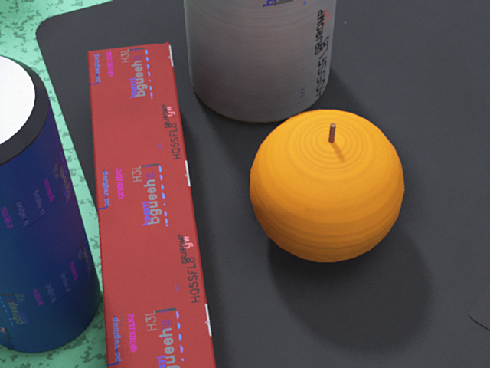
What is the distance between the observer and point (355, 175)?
364 millimetres

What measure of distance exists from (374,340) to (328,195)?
70 mm

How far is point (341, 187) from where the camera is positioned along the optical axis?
1.190 feet

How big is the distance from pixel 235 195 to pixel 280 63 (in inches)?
2.64

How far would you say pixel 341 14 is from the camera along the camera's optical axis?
50.6 centimetres

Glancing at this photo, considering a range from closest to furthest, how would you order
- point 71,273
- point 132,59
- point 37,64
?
point 71,273 → point 132,59 → point 37,64

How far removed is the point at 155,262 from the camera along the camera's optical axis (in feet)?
1.18

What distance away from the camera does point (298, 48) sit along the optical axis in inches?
16.43

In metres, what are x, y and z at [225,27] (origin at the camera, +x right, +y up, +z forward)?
(-0.009, 0.071, 0.406)

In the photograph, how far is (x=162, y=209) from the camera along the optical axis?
374mm

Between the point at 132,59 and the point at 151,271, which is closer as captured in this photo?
the point at 151,271

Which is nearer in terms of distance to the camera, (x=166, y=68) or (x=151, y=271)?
(x=151, y=271)

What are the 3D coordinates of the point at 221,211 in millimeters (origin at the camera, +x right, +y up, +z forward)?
(-11, -13, 426)

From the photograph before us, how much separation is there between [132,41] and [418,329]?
22.4 cm

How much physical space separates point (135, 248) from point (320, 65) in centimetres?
14.2

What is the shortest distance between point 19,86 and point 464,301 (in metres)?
0.22

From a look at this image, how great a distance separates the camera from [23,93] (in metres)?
0.29

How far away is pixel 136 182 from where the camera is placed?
0.38 metres

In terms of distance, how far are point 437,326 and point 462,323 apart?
0.037ft

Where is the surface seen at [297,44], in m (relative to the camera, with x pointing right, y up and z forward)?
(0.024, 0.065, 0.415)

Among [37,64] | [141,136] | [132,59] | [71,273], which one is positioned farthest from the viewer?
[37,64]

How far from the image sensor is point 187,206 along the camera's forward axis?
37.5 cm
